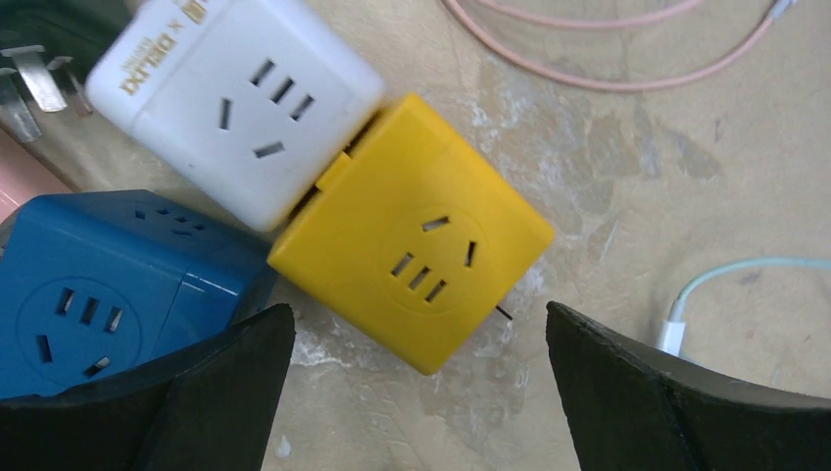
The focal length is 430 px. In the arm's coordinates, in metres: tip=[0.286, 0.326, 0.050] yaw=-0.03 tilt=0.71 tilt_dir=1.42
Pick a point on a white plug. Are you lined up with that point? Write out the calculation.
White plug: at (229, 80)
Going straight down, the gripper lands at: (417, 316)
Error right in the picture ≈ -0.050 m
Error up in the picture ≈ 0.071 m
Picture right, in the arm's axes = (cos(yaw), sin(yaw)) = (cos(-0.03), sin(-0.03)) = (1.000, -0.030)
Picture up, in the arm's axes = (-sin(yaw), cos(yaw)) = (0.030, 1.000)
Move = error right · picture right + error up · picture up = -0.050 · (1.000, -0.030) + 0.071 · (0.030, 1.000) = (-0.048, 0.072) m
New position = tip + move = (0.286, 0.326) + (-0.048, 0.072) = (0.238, 0.398) m
Length of the move = √((-0.048)² + 0.072²) = 0.087 m
Lined up (within 0.02 m)? 0.087 ≥ 0.02, so no
